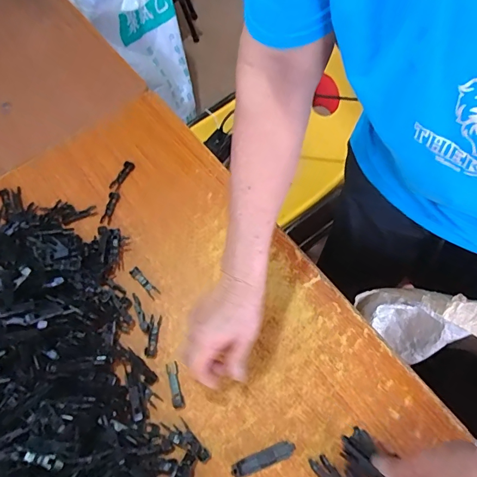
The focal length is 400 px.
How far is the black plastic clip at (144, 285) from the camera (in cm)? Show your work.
Opposite edges: (133, 267), (159, 294)
Real size ≈ 5.3 cm
Apparent size = √((159 - 133)² + (294 - 267)²) = 37 px
Distance from the camera = focal length · real size / apparent size = 400 · 5.3 / 37 = 57.3 cm
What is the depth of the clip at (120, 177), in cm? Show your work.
Opposite edges: (131, 161), (113, 189)
Real size ≈ 5.3 cm
Apparent size = √((131 - 113)² + (189 - 161)²) = 33 px
Distance from the camera = focal length · real size / apparent size = 400 · 5.3 / 33 = 64.2 cm
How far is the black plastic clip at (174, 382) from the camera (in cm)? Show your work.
Opposite edges: (170, 362), (179, 409)
Real size ≈ 6.0 cm
Apparent size = √((179 - 170)² + (409 - 362)²) = 48 px
Distance from the camera = focal length · real size / apparent size = 400 · 6.0 / 48 = 50.0 cm
